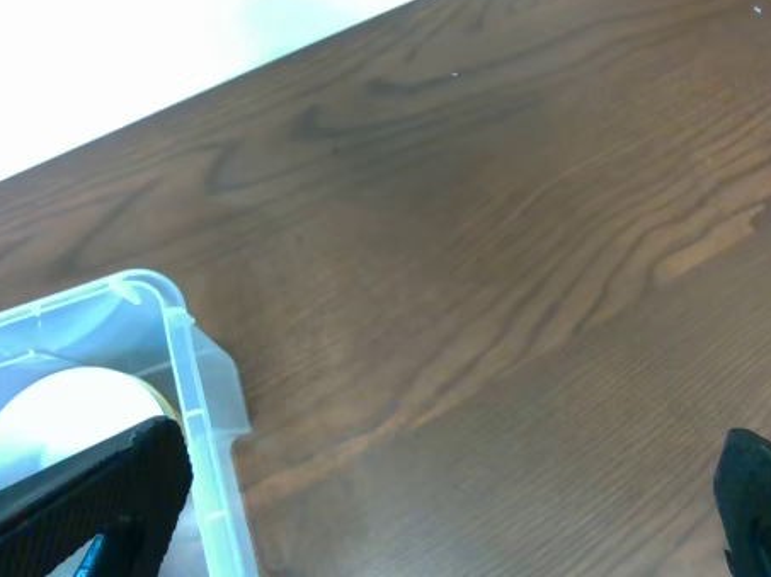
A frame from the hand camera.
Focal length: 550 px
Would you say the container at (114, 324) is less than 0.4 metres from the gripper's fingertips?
yes
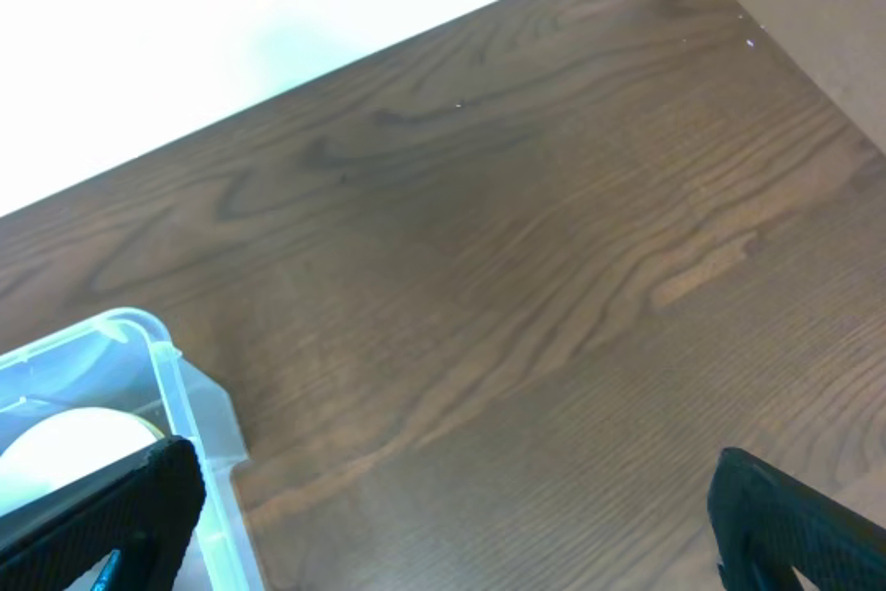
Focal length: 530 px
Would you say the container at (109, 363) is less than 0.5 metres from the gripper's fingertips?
yes
